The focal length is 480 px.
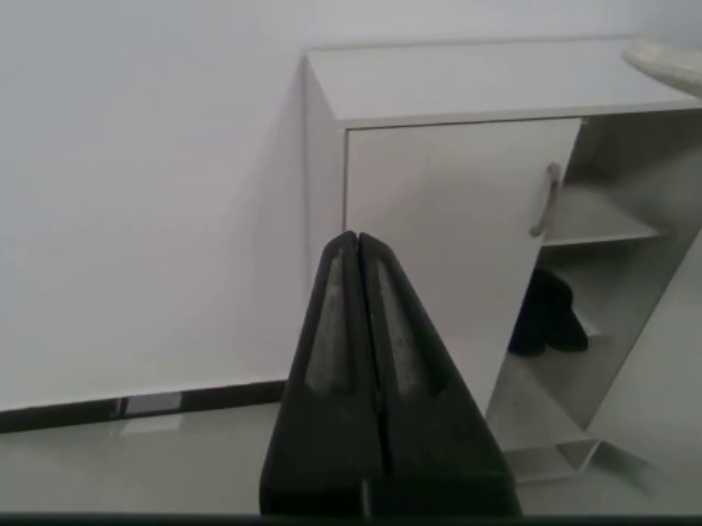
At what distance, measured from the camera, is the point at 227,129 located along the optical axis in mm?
695

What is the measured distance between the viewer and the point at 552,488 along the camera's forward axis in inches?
37.19

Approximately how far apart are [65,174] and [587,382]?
3.145ft

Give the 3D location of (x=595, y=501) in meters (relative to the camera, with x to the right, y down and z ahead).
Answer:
(0.474, 0.466, 0.953)

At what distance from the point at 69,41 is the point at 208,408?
747mm

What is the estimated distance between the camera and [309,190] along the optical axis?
0.745m

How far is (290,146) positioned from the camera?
0.731 meters

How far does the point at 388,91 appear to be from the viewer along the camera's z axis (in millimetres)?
506

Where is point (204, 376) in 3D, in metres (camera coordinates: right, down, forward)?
(-0.318, 0.244, 1.010)

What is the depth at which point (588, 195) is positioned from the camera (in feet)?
2.515

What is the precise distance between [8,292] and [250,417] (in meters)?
0.514

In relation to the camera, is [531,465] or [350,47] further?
[531,465]

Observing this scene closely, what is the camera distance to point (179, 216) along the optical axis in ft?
2.517

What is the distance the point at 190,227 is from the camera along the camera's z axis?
783mm

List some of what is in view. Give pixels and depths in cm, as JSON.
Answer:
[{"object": "bare shelf", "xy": [598, 227], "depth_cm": 70.5}]

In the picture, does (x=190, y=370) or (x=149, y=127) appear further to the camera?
(x=190, y=370)

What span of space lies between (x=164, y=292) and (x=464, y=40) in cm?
64.2
